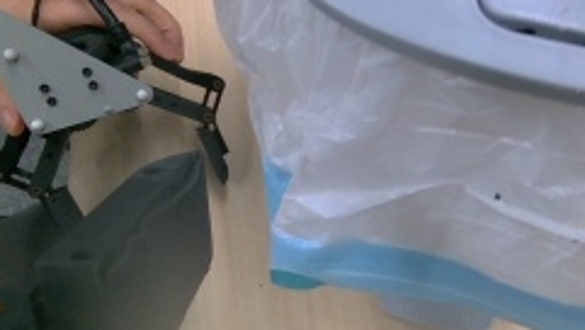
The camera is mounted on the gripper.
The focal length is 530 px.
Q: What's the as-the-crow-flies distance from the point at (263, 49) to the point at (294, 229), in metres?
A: Around 0.061 m.
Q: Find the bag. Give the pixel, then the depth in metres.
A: (455, 158), 0.144 m
